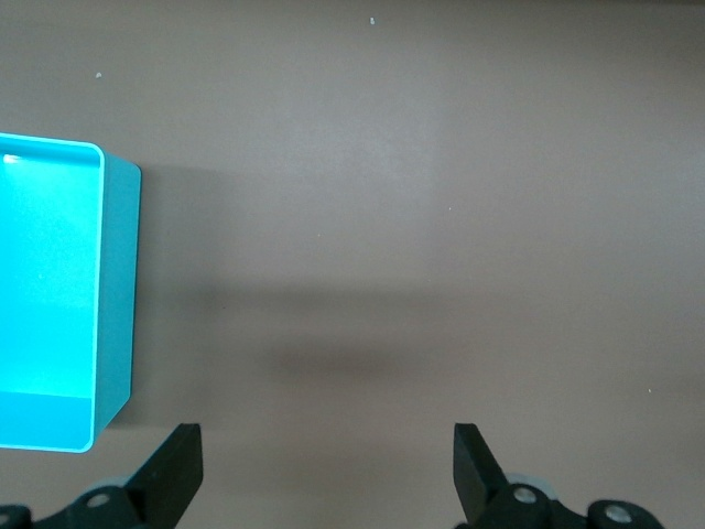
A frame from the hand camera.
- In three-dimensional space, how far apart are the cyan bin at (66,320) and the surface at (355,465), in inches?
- ~15.9 inches
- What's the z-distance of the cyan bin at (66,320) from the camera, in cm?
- Roughly 51.0 centimetres from the viewpoint.
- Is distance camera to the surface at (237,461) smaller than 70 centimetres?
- Yes.
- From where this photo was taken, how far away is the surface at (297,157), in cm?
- Roughly 49.8 centimetres.
